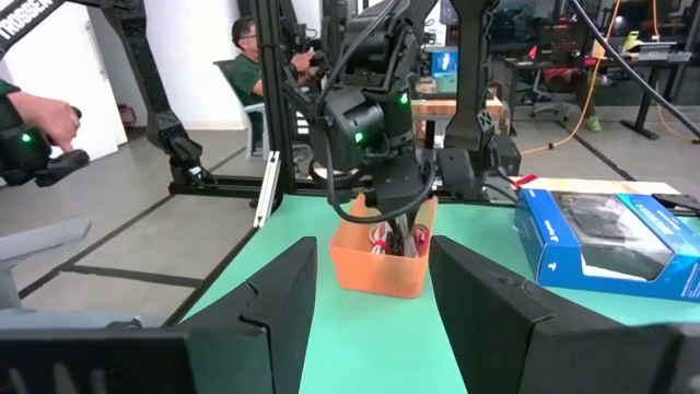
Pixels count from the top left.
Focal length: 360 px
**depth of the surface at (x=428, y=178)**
40.3 cm.

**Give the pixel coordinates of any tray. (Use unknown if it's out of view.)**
(x=382, y=263)

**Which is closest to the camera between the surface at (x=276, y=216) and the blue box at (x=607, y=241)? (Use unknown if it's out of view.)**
The blue box at (x=607, y=241).

